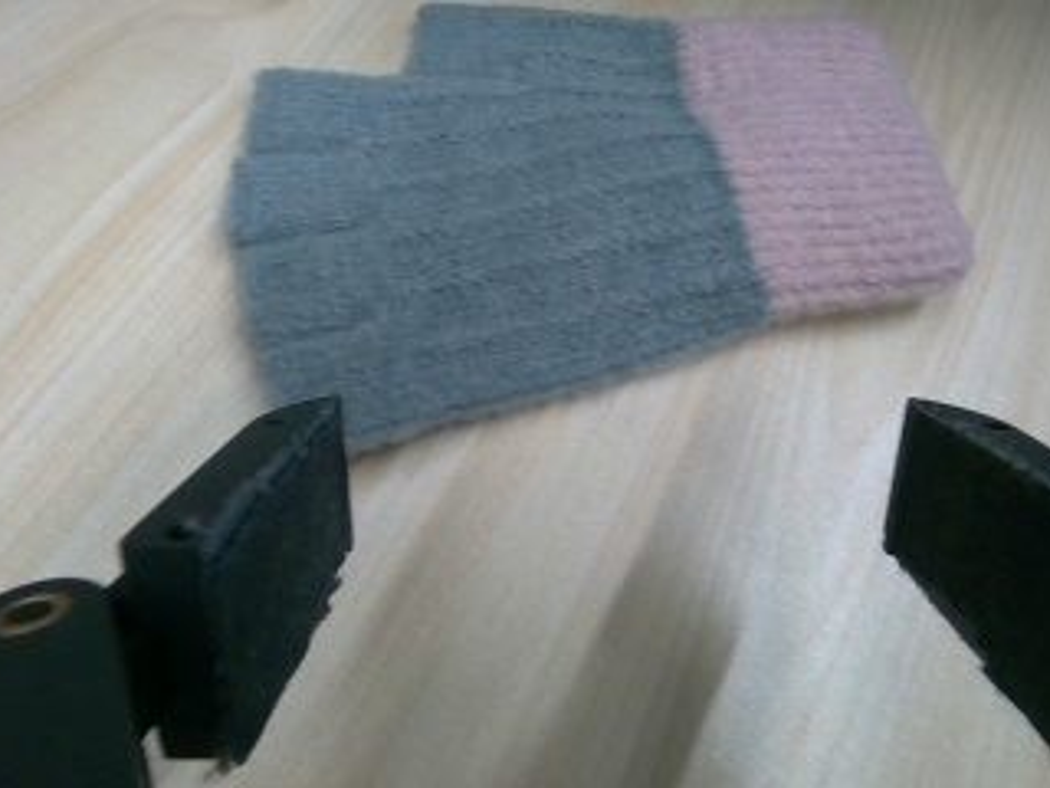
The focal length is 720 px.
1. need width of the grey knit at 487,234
0.10 metres, roughly.
